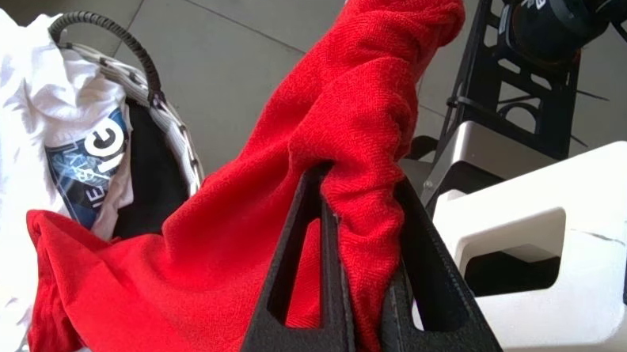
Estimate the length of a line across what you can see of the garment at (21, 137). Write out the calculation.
Real size: about 32.2 cm
Edge pixels: (17, 25), (29, 325)
Size in the image = sqrt((29 - 17)^2 + (325 - 25)^2) = 300 px
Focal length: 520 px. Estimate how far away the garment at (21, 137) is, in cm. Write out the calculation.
Depth = focal length * real size / size in the image = 520 * 32.2 / 300 = 55.8 cm
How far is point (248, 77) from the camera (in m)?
1.04
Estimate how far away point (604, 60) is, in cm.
136.1
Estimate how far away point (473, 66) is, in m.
0.61
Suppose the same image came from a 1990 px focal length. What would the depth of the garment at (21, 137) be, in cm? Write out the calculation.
Depth = focal length * real size / size in the image = 1990 * 32.2 / 300 = 213.6 cm
